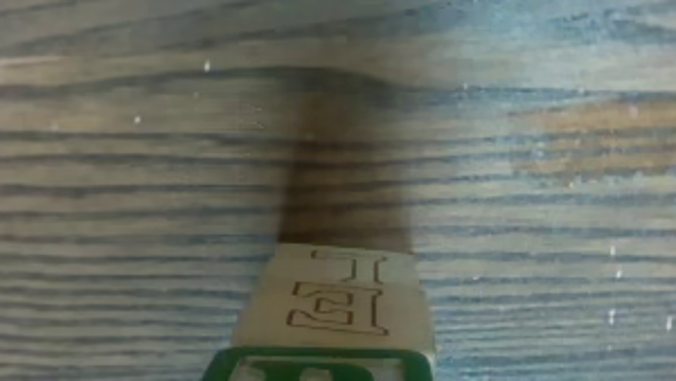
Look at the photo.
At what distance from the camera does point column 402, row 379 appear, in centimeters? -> ~9 centimeters.
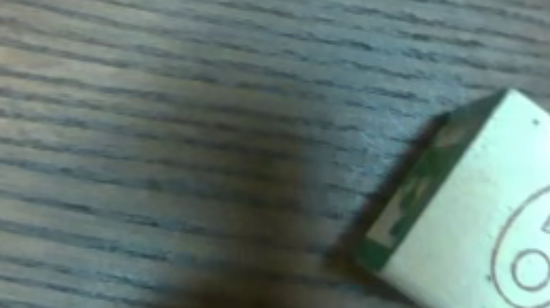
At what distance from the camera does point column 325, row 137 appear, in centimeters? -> ~12 centimeters.
